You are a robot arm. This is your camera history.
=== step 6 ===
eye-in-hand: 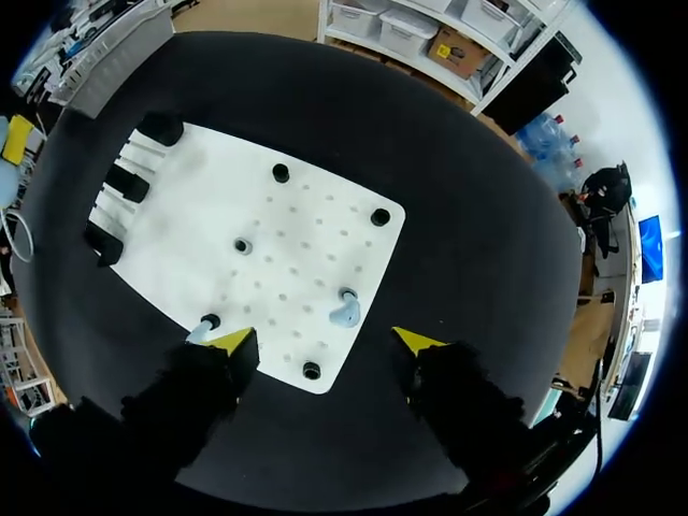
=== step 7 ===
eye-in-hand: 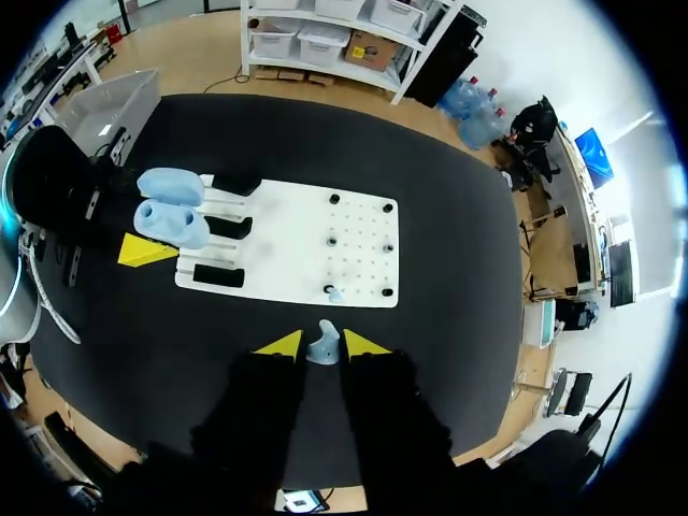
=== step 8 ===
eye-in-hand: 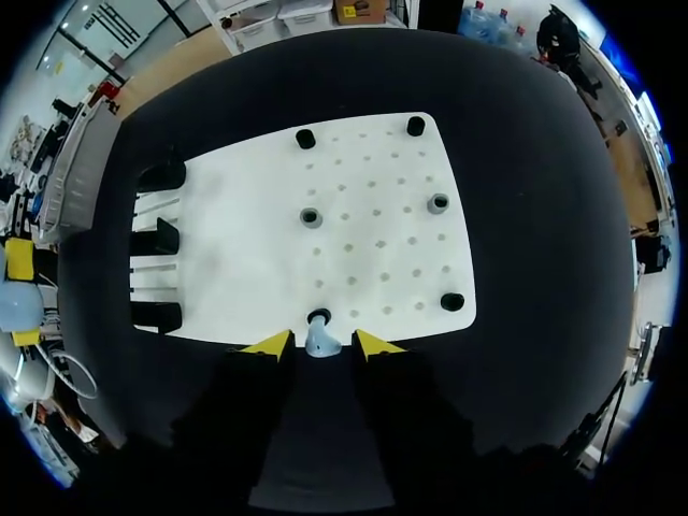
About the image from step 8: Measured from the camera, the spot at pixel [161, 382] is 15.2 centimetres away.
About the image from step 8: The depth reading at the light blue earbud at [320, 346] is 10.1 centimetres.
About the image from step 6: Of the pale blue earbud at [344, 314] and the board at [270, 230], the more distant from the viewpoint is the board.
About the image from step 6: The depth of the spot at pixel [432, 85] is 111.5 centimetres.
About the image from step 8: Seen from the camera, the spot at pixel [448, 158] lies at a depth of 14.1 centimetres.
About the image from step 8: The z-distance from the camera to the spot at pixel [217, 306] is 14.6 centimetres.
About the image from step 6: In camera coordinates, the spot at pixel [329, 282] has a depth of 15.8 centimetres.
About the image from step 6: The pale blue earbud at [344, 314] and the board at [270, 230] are 7.9 centimetres apart.
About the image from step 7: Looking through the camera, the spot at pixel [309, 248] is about 28.6 centimetres away.
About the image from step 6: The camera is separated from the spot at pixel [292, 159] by 16.7 centimetres.
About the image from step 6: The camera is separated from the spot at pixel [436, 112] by 19.5 centimetres.
